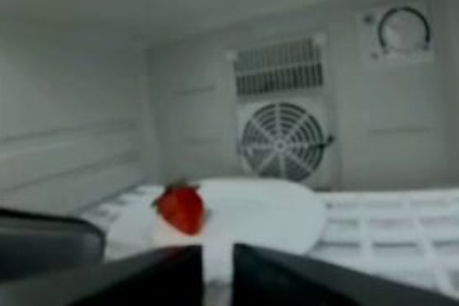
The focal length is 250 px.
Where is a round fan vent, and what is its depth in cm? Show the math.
Position in the image: (284, 140)
Opposite edges: (242, 134), (323, 146)
Size in pixels = √((323 − 242)² + (146 − 134)²) = 82 px
True size ≈ 8.0 cm
Depth = focal length × true size / size in pixels = 250 × 8.0 / 82 = 24.4 cm
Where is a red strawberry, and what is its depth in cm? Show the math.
Position in the image: (180, 205)
Opposite edges: (165, 189), (200, 220)
Size in pixels = √((200 − 165)² + (220 − 189)²) = 47 px
True size ≈ 3.1 cm
Depth = focal length × true size / size in pixels = 250 × 3.1 / 47 = 16.5 cm
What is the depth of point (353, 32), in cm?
20.5
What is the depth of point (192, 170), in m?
0.300
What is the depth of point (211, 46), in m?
0.268
